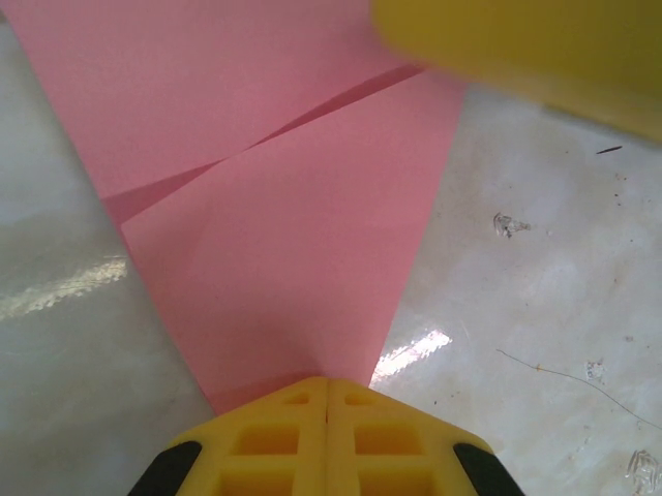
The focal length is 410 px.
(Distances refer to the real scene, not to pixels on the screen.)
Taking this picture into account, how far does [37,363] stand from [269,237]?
51 mm

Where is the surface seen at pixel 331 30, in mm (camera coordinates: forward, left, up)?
(92, -2, 50)

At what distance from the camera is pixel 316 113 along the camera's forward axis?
9.2cm

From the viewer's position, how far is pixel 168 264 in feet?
0.274

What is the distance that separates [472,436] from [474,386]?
4.6cm

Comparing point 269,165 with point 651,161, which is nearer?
point 269,165

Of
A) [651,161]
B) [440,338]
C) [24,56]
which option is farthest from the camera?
[651,161]

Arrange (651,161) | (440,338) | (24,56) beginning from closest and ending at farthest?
(24,56)
(440,338)
(651,161)

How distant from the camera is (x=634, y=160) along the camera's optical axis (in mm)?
123

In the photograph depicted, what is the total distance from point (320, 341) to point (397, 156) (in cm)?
4.8

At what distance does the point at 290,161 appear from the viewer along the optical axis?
0.297 ft

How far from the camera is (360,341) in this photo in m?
0.098

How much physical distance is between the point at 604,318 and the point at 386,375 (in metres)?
0.074

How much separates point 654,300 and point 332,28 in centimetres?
12.8

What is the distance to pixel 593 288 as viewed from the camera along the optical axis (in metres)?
0.120

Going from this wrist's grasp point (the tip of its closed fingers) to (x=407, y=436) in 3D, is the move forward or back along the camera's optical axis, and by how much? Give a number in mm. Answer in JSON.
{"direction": "back", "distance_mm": 24}

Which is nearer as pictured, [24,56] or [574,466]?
[24,56]

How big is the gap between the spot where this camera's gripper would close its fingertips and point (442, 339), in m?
0.034

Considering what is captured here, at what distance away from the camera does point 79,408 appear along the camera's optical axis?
8.0 cm

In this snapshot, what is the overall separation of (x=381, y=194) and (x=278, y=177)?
0.025 metres

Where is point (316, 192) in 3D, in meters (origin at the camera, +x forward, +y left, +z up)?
(0.093, 0.002, 0.013)

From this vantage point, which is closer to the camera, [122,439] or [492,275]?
[122,439]

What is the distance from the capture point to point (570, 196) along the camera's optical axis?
116mm

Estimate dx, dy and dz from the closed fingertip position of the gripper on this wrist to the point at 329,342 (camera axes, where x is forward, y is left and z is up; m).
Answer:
(0.002, 0.000, 0.013)

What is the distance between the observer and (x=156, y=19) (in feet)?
0.264

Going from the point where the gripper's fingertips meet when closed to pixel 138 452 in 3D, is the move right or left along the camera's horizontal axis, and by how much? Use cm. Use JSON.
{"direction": "left", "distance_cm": 4.0}

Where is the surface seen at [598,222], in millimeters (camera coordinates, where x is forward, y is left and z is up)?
(120, -81, 9)
